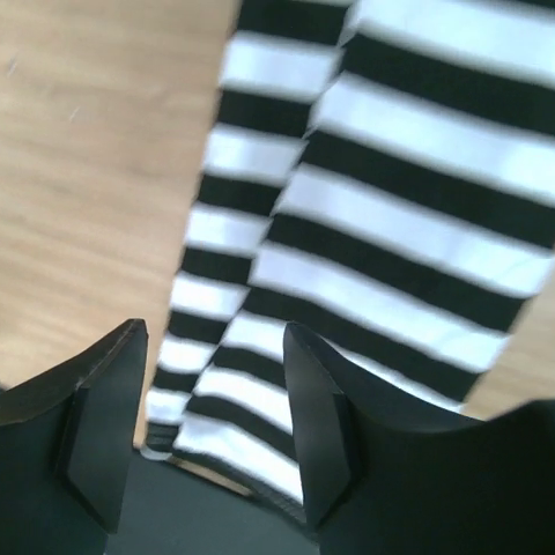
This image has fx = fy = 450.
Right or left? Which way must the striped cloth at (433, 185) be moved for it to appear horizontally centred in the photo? left
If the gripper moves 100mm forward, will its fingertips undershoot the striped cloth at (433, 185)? No.
